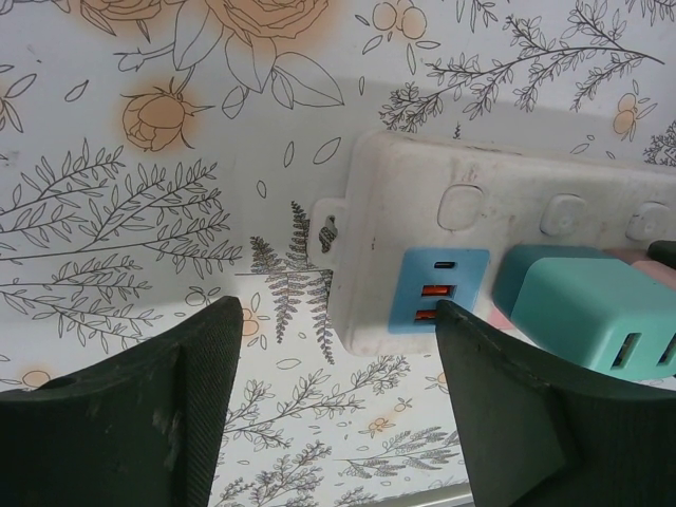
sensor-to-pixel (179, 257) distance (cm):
14.8
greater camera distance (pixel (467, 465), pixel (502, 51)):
pixel (502, 51)
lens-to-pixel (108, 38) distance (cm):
11.6
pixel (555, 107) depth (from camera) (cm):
16.2
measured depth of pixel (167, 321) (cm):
15.7
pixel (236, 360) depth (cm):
14.2
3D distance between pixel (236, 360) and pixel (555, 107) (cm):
15.5
